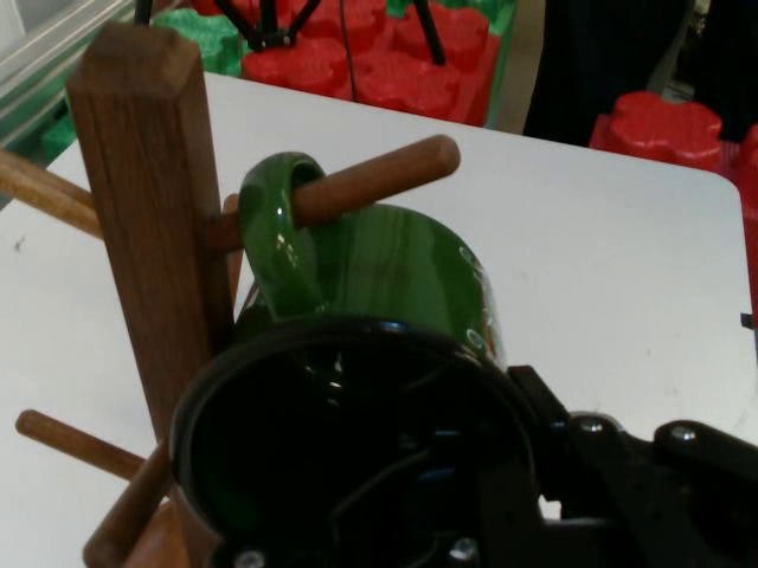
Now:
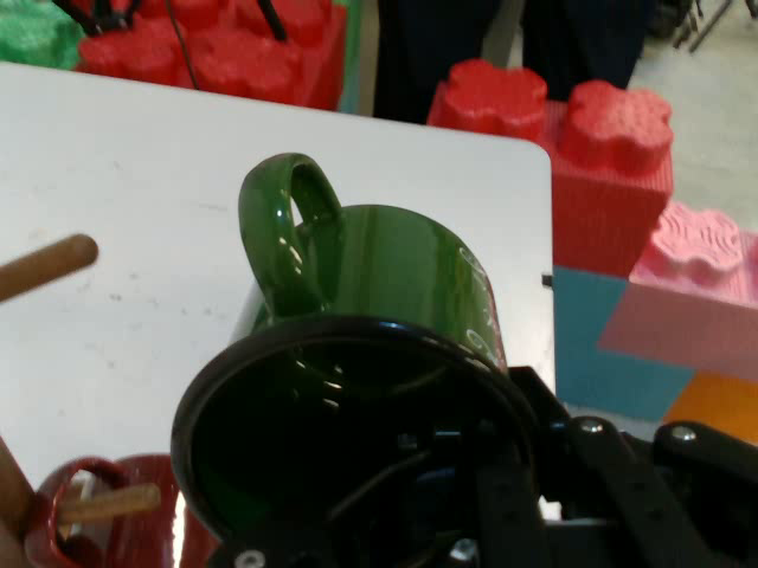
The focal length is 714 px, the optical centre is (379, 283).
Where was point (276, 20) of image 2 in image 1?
[438, 44]
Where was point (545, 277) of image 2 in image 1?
[744, 316]
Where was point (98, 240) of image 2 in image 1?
hidden
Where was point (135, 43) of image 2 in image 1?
[297, 60]
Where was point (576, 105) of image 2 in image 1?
[753, 145]
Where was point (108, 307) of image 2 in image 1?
hidden
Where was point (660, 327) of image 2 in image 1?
out of view
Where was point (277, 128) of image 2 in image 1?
hidden
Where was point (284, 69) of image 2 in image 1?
[443, 91]
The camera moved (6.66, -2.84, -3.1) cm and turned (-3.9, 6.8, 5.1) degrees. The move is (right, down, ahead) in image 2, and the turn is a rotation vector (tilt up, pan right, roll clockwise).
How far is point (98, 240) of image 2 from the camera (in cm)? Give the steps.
Match in image 1: hidden, so can't triangulate
Depth ≈ 59.4 cm
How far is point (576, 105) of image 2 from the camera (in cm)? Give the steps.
Match in image 1: (753, 145)
Lens distortion: small
With the camera's turn undone = (753, 145) rotated by (3.9, -6.8, -5.1) degrees = (641, 74)
Parallax in x = 641 − 576 = 65 px
Pixels from centre = 641 − 379 = 262 px
Depth = (focal length × move right − pixels from centre × move ahead) / parallax = (714 × 6.66 − 262 × (-3.1)) / 65 = (4755.24 − (-812.2)) / 65 = 5567.44 / 65 = 85.7 cm
